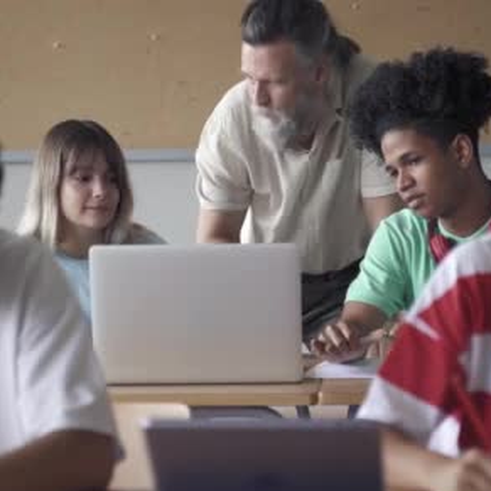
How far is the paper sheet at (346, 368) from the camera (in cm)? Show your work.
Edge pixels: (308, 370), (376, 370)
Physical size ≈ 14.3 cm
Size in the image = 376 − 308 = 68 px
Focal length ≈ 1220 px
Depth = focal length × physical size ÷ size in the image = 1220 × 14.3 ÷ 68 = 256.6 cm
